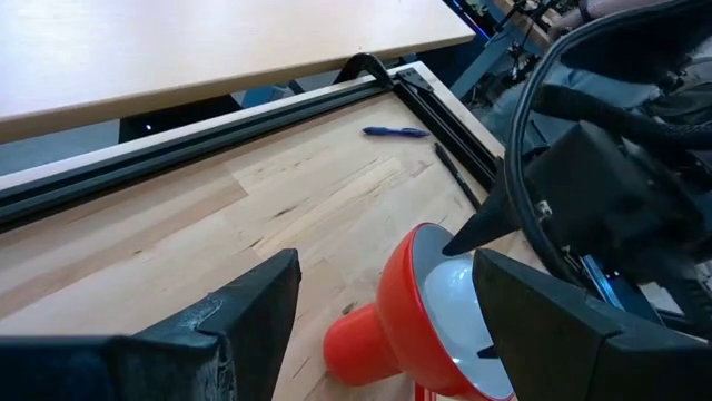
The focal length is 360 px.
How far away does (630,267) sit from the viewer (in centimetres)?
17.1

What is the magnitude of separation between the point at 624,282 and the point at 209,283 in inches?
11.09

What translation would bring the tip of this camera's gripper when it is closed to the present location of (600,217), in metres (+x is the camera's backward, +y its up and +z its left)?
(-0.033, 0.014, -0.086)

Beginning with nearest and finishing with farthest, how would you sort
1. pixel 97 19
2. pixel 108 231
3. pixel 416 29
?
pixel 108 231 → pixel 97 19 → pixel 416 29

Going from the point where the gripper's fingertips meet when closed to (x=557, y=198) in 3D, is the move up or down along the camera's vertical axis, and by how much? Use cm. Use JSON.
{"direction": "up", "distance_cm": 2.1}

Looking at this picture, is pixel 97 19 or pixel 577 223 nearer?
pixel 577 223

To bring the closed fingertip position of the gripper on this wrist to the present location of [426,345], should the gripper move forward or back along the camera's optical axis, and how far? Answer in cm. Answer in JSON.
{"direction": "forward", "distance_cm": 8.7}

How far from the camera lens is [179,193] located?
1.063 feet

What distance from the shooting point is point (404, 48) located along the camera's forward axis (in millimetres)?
742

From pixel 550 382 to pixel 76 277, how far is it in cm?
29.7

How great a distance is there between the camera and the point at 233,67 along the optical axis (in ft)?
1.416

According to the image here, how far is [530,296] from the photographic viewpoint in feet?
0.256

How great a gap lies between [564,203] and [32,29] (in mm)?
445

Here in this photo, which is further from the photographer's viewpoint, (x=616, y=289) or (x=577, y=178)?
(x=616, y=289)

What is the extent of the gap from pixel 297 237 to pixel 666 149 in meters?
0.291

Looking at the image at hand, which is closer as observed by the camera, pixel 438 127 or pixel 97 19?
pixel 97 19

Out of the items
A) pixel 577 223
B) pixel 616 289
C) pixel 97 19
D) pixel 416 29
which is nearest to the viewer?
pixel 577 223

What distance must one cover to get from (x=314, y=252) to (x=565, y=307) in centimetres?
30.9

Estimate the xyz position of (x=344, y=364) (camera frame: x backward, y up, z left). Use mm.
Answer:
(-278, -124, 11)

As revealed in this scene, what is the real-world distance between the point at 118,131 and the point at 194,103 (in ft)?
0.300

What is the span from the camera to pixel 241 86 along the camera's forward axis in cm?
44.3

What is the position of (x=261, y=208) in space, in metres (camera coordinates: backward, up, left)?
(-0.360, -0.005, 0.096)

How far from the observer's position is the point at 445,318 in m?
0.214

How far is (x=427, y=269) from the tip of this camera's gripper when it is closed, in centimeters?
13.2

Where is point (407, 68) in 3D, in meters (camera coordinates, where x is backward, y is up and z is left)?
(-0.698, 0.263, -0.096)

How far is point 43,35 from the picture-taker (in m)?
0.324

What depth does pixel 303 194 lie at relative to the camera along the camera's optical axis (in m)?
0.398
